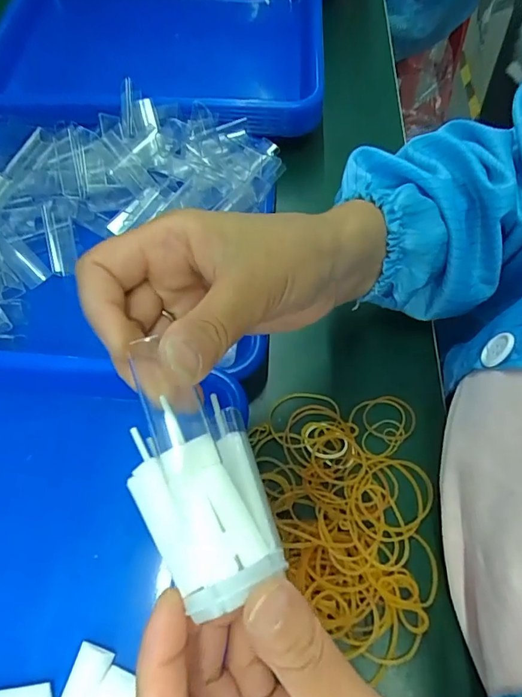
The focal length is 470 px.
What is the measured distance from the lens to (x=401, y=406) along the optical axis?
333mm

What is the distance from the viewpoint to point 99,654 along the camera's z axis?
246 millimetres

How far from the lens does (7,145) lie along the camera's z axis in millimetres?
420

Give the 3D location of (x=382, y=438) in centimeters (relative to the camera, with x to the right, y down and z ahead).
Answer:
(8.0, 5.9, 31.9)

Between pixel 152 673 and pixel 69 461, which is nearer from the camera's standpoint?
pixel 152 673

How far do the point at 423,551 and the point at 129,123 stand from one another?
15.56 inches

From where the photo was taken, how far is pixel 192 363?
16.3 centimetres

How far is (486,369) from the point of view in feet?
0.824

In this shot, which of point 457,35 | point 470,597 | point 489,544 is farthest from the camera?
point 457,35

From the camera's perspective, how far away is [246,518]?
16.1cm

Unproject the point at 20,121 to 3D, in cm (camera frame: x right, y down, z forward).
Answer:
(-21.8, -20.7, 41.6)

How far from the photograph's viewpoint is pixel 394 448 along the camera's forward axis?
1.043 ft

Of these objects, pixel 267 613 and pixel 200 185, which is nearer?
pixel 267 613

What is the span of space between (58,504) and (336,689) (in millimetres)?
210

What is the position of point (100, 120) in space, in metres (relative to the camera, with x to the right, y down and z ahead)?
(-0.142, -0.201, 0.406)

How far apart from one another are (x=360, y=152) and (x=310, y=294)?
0.405ft

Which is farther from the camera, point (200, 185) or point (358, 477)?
point (200, 185)

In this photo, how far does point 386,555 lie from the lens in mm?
281

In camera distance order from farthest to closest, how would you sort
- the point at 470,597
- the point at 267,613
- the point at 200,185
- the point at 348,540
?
the point at 200,185
the point at 348,540
the point at 470,597
the point at 267,613

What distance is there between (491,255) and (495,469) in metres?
0.139

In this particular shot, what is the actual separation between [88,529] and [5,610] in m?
0.059

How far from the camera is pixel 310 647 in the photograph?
0.146m
